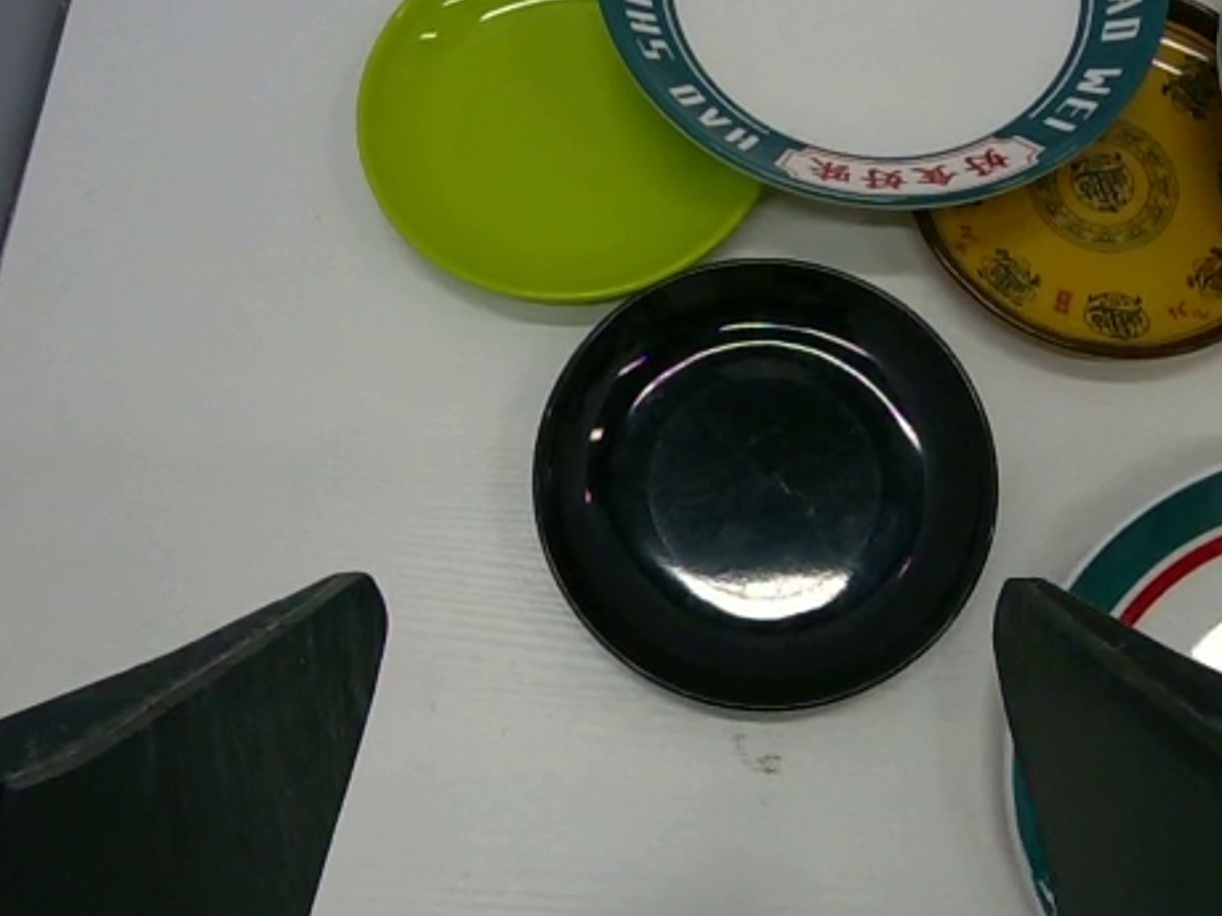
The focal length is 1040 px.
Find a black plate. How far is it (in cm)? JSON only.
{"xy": [770, 461], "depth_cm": 34.8}
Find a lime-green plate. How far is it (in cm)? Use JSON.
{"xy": [520, 161], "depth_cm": 37.7}
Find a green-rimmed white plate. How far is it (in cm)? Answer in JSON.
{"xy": [893, 14], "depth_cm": 36.9}
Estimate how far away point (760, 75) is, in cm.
36.0
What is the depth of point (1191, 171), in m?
0.38
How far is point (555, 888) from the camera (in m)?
0.32
